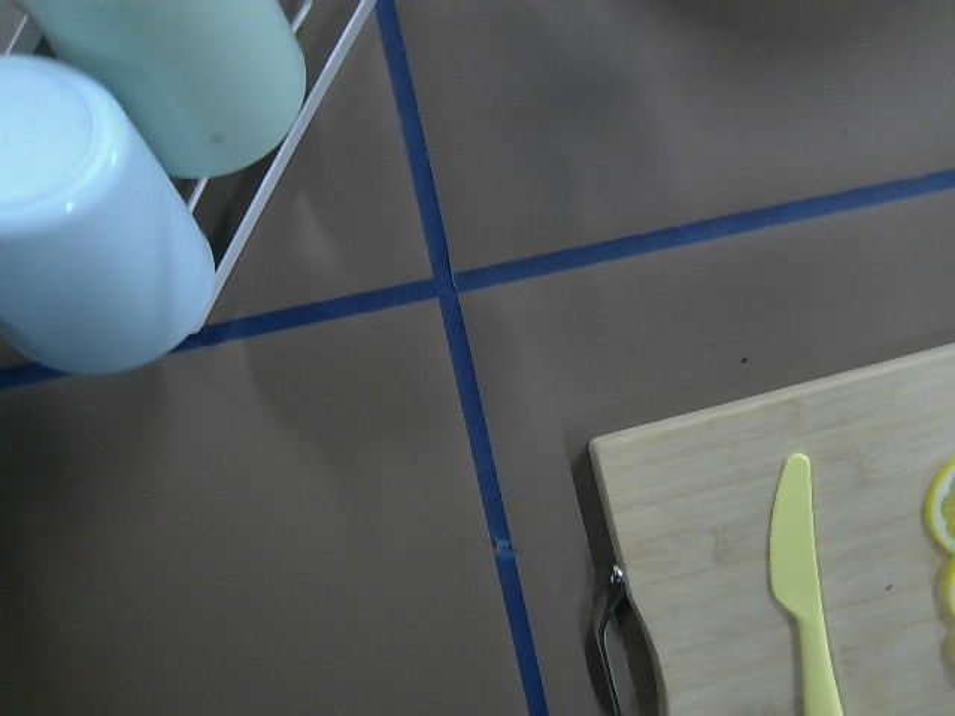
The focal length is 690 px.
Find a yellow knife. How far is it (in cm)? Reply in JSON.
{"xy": [794, 570], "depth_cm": 33.6}
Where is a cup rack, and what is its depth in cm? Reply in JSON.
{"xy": [227, 205], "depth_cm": 33.0}
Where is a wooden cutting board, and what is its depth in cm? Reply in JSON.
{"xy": [688, 481], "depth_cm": 33.4}
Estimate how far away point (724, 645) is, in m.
0.34
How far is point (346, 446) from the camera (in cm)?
34.1
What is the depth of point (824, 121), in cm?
33.7
